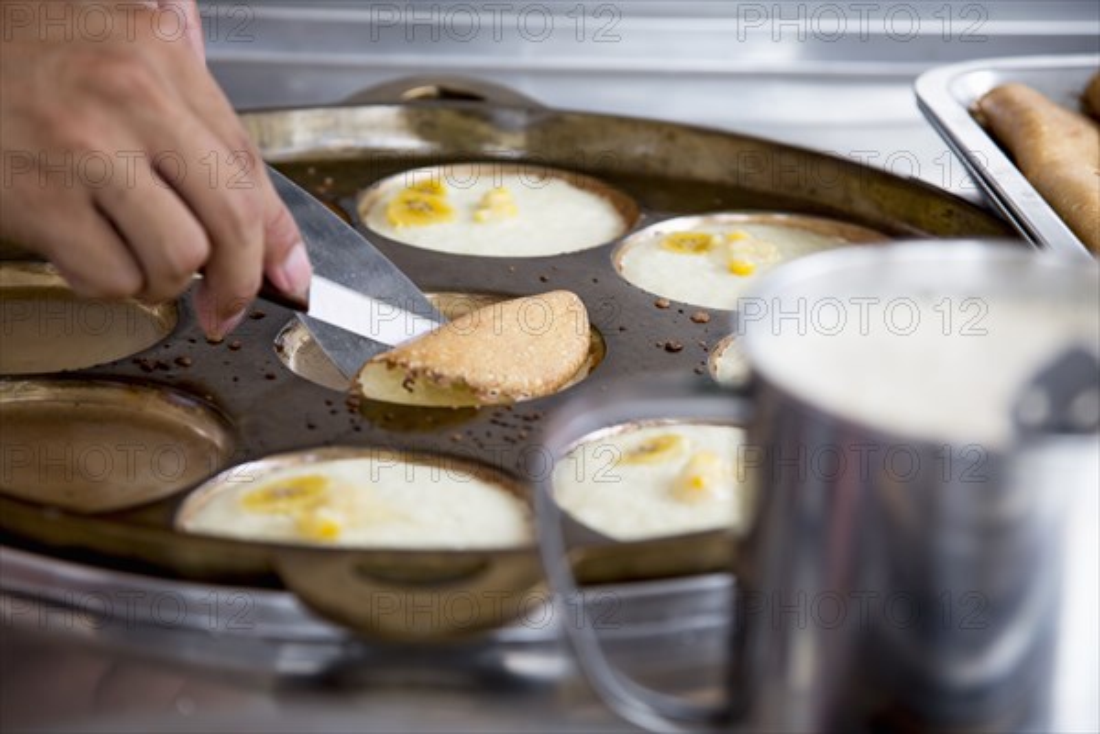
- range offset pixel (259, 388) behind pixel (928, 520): 0.224 m
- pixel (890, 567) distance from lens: 0.521 m
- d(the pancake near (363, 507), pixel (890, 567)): 0.203 m
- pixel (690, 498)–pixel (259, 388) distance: 0.144 m
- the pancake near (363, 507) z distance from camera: 0.677 m
